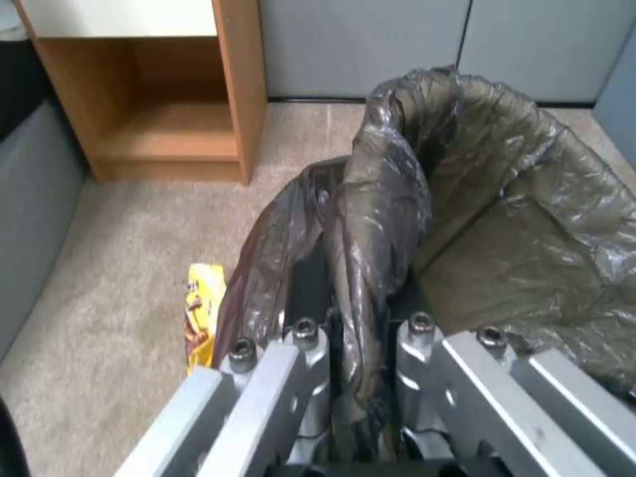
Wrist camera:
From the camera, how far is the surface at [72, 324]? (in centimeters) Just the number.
61.3
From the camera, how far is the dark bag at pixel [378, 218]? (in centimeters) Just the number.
12.5
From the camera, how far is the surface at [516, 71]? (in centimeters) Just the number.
92.3
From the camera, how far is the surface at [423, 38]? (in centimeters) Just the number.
89.8
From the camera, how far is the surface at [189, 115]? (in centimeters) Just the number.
89.8
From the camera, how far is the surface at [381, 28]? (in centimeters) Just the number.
89.1
